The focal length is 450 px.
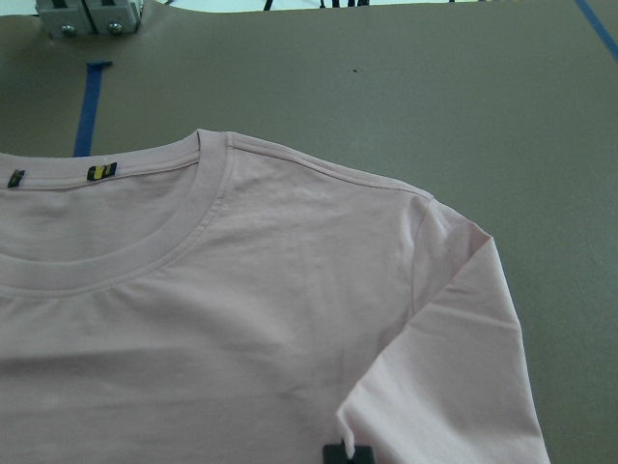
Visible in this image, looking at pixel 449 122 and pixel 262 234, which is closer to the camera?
pixel 262 234

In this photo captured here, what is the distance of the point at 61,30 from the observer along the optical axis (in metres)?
0.321

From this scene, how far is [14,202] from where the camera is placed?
257mm

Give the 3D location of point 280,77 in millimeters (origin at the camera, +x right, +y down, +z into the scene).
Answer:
(-22, -111, 324)

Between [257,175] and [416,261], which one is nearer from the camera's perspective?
[416,261]

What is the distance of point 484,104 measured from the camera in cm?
32.0

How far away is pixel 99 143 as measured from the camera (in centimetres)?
28.4

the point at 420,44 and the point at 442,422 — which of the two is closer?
the point at 442,422

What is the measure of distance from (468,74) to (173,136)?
22.0 centimetres

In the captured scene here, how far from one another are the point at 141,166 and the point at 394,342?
18.2 centimetres

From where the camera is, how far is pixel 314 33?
352mm

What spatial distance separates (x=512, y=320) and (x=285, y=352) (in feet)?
0.386

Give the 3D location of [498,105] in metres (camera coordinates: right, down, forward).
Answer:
(0.135, -0.089, 0.320)

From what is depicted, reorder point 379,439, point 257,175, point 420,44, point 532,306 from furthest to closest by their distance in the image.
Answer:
point 420,44 > point 257,175 > point 532,306 > point 379,439

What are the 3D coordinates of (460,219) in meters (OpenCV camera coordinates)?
(0.089, -0.006, 0.266)

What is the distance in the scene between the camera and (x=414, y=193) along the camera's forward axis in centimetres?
26.8

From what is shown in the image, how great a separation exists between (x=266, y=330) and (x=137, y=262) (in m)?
0.081

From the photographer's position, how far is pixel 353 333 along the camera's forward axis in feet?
0.742

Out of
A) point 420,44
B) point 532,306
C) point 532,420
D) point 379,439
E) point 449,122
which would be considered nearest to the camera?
point 379,439

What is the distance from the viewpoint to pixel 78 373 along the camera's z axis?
0.687 feet

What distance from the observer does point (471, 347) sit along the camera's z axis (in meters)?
0.221

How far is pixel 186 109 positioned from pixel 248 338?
0.546ft

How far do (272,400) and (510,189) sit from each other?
0.630ft
